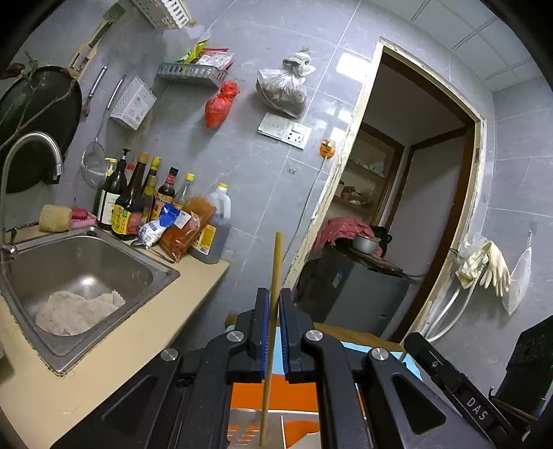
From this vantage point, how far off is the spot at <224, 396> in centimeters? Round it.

About 5 centimeters.

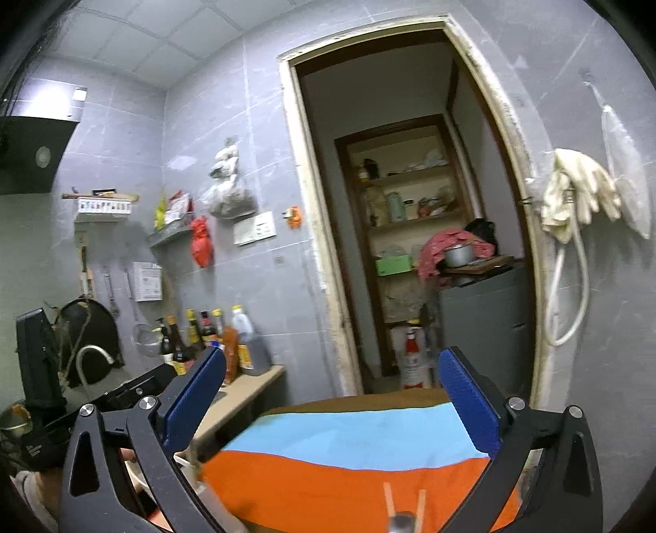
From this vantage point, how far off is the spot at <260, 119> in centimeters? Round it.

About 83 centimeters.

